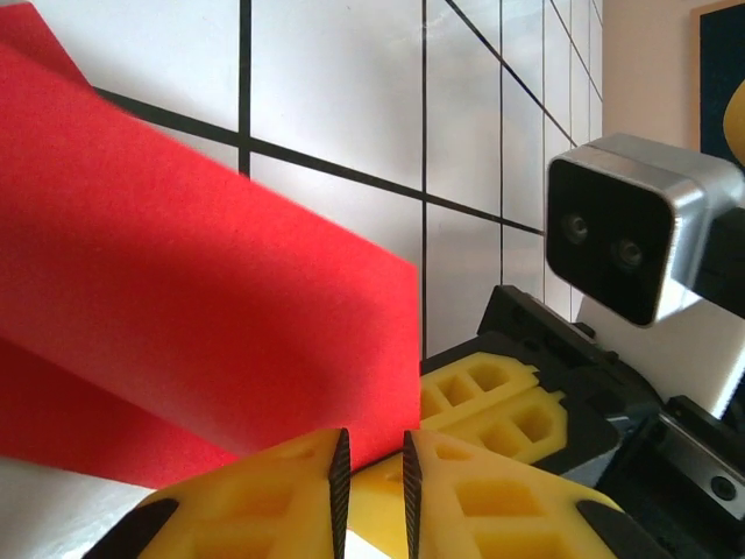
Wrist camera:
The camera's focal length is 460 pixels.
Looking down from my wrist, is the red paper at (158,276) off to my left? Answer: yes
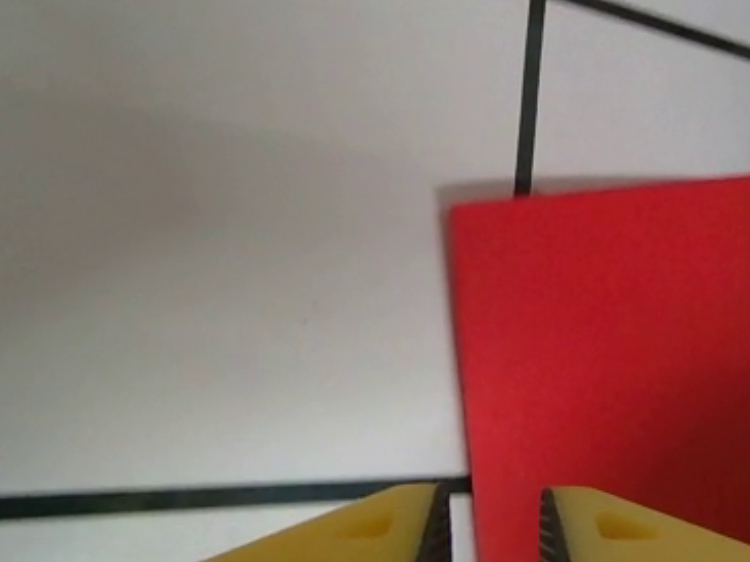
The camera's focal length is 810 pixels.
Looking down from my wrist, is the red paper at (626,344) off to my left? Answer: no
